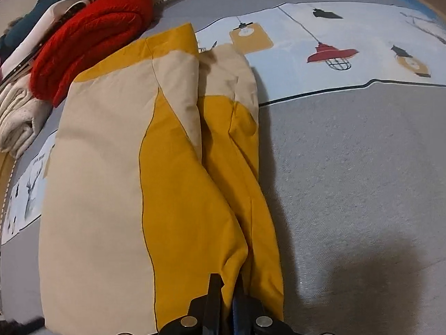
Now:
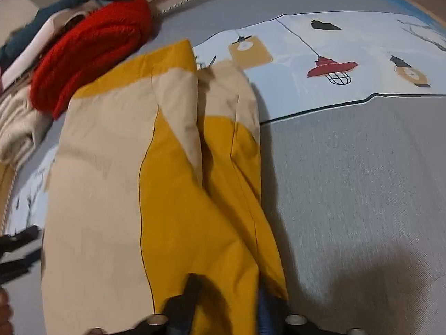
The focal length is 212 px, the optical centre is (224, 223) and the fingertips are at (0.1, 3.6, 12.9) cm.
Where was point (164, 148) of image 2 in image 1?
[164, 127]
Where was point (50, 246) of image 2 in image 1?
[49, 233]
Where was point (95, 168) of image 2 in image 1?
[95, 149]
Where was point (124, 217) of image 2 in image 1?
[124, 197]
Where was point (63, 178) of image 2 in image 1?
[62, 159]
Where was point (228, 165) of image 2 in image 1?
[227, 143]
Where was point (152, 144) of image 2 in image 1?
[152, 124]
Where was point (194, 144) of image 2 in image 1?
[194, 123]
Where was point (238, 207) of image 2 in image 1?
[235, 183]
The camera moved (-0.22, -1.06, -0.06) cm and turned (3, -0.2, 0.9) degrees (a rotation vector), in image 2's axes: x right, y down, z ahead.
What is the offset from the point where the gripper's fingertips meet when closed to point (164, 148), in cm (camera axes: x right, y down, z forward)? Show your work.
Match in image 1: (164, 127)
Lens distortion: too large to triangulate
Depth ≈ 15.6 cm
Right of the camera ≈ -4.7 cm
Down from the camera ≈ -5.9 cm
From the fingertips = (right, down, depth) − fingertips = (-4.7, -5.9, 15.6) − (0.1, 3.6, 12.9) = (-4.8, -9.5, 2.7) cm
Between the fingers? no
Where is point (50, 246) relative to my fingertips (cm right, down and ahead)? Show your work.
Match in image 1: (49, 233)
Lens distortion: too large to triangulate
Depth ≈ 18.9 cm
Right of the camera ≈ -20.8 cm
Down from the camera ≈ 2.8 cm
From the fingertips = (right, down, depth) − fingertips = (-20.8, 2.8, 18.9) − (0.1, 3.6, 12.9) = (-20.9, -0.8, 6.0) cm
Between the fingers? no
